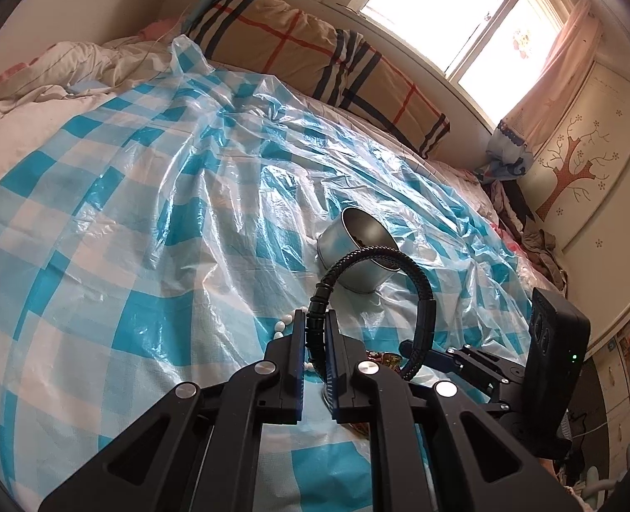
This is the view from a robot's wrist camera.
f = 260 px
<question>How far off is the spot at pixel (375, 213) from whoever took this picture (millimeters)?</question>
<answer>Roughly 415 millimeters.</answer>
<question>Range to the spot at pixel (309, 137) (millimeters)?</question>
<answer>585 millimeters, roughly.</answer>
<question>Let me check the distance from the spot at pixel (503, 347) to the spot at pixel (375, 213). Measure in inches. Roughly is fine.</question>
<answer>My estimate is 13 inches.</answer>
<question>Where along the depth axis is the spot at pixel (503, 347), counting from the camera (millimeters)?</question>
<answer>Estimated at 333 millimeters.</answer>
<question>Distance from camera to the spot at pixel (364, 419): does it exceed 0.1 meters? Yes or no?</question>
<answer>No.</answer>
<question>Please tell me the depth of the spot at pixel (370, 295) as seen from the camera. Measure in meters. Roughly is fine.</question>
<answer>0.30 meters, roughly.</answer>
